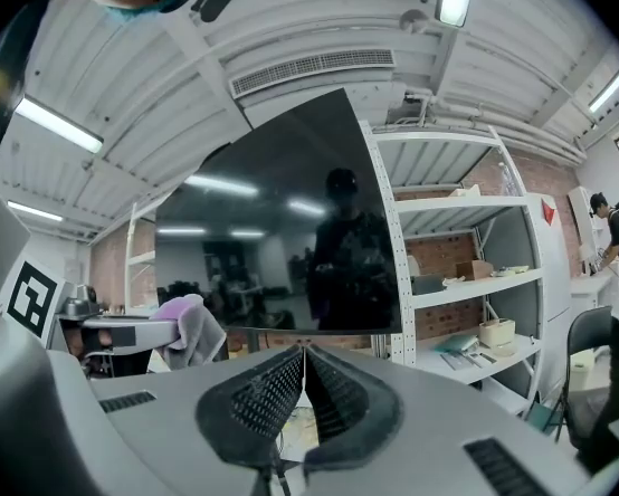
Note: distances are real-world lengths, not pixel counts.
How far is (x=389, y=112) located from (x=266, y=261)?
1.944 metres

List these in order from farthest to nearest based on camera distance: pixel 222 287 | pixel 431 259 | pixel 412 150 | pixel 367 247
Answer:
pixel 431 259 → pixel 412 150 → pixel 222 287 → pixel 367 247

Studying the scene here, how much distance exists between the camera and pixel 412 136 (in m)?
0.850

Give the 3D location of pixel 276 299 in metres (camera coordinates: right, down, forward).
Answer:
(-0.102, 0.162, 0.502)

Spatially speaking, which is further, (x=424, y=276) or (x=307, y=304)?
(x=424, y=276)

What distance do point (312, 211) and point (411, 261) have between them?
985 millimetres

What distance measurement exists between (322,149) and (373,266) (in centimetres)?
37.8

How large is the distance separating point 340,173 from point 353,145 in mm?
97

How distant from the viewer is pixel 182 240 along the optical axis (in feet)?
2.463

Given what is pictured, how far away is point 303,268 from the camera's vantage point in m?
0.476

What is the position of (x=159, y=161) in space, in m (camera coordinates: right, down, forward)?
(-1.832, -1.110, 1.530)

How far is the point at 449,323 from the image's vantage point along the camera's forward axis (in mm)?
1211

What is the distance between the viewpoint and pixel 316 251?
464 mm

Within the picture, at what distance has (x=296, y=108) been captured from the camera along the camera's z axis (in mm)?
539

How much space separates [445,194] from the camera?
1427 mm

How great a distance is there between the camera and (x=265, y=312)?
1.693ft

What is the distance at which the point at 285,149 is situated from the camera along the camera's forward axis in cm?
53.7

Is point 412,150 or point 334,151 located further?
point 412,150

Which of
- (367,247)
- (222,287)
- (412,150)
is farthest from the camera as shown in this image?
(412,150)

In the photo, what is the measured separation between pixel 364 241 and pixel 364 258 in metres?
0.042

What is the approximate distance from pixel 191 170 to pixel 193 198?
5.492 ft

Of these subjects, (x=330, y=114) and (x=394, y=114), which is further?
(x=394, y=114)

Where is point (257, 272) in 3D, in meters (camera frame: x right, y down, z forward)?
(-0.173, 0.079, 0.540)
